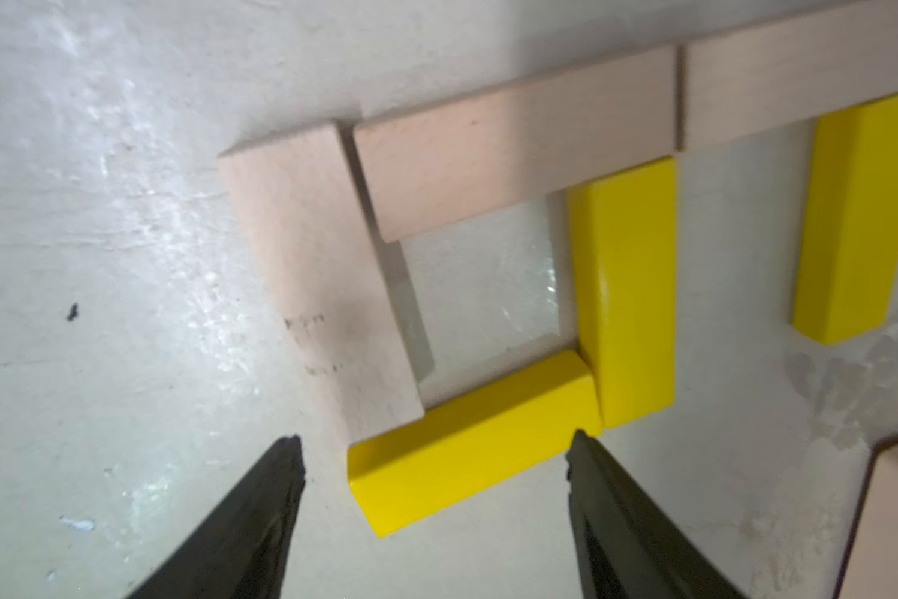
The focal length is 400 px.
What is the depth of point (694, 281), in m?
0.157
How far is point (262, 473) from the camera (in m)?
0.081
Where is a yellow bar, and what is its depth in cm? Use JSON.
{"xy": [508, 425], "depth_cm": 14.2}
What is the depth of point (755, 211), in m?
0.153
